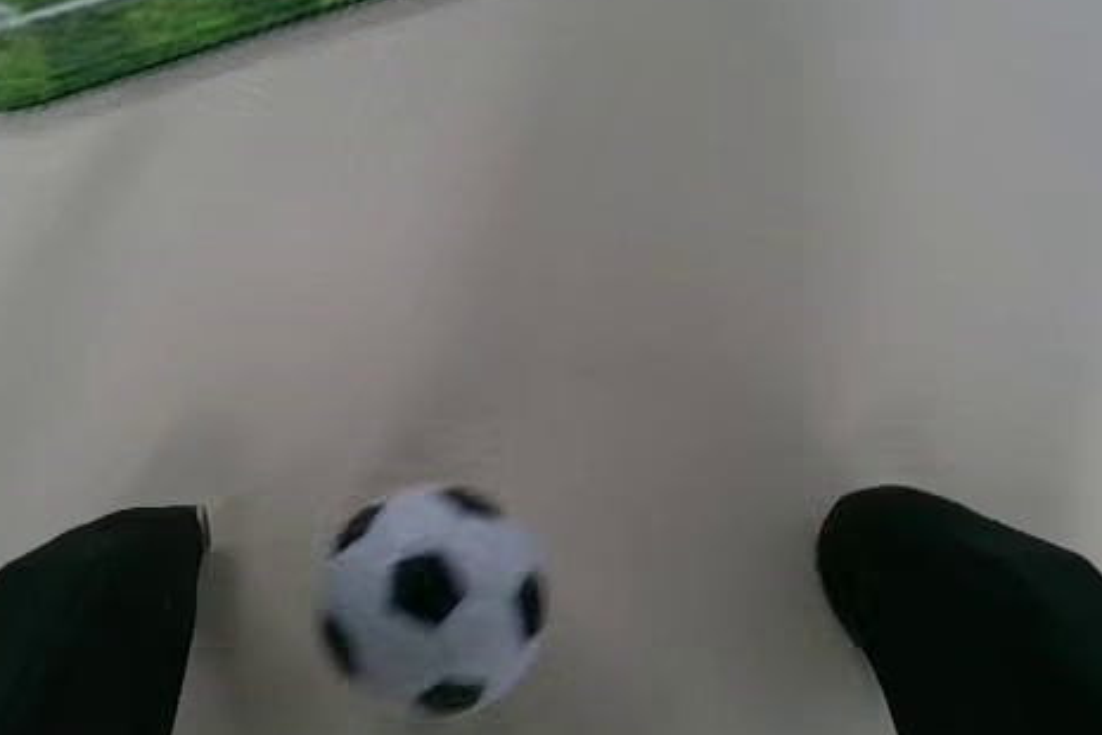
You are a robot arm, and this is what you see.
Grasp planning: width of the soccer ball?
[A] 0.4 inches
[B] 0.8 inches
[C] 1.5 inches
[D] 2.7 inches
[B]

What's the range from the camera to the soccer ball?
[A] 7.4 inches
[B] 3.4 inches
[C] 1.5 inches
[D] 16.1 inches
[B]

